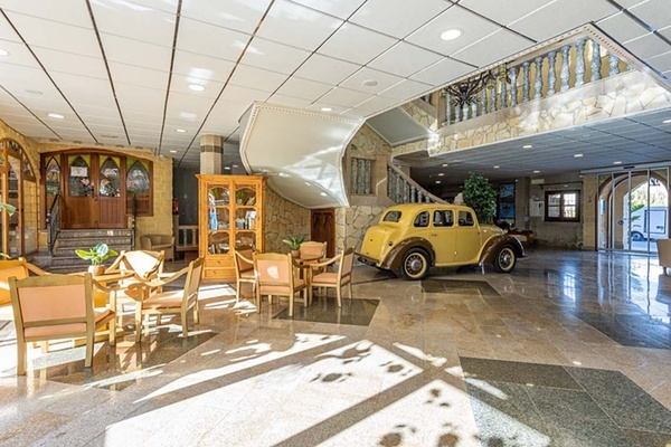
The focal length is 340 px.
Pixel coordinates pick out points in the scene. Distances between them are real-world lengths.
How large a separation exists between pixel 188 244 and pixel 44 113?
5885 millimetres

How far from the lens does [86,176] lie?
929cm

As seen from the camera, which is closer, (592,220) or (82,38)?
(82,38)

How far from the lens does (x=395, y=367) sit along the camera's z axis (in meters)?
2.88

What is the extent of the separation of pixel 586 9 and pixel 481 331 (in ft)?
10.3

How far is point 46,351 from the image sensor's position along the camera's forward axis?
10.2 ft

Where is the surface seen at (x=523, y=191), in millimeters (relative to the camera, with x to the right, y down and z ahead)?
(7696, -1302, 13977)

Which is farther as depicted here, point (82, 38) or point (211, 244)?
point (211, 244)

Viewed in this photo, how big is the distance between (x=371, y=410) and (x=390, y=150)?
828cm

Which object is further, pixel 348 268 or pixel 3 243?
pixel 3 243

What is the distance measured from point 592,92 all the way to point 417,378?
5913 millimetres

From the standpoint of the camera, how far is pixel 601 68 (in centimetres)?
586

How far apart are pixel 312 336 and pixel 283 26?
303 centimetres

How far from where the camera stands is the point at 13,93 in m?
4.79

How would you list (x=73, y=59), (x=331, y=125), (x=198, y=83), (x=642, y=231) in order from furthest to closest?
(x=642, y=231) > (x=331, y=125) > (x=198, y=83) > (x=73, y=59)

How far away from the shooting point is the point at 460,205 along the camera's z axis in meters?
7.70

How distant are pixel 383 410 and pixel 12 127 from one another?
343 inches

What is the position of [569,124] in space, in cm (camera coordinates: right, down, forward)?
(419, -177, 611)

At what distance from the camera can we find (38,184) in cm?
847

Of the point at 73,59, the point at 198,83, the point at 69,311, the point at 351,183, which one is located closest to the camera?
the point at 69,311

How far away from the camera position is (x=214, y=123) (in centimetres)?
641

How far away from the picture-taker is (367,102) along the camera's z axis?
5184 mm

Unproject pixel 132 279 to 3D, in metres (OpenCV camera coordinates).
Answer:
(-2.57, 0.71, 4.33)
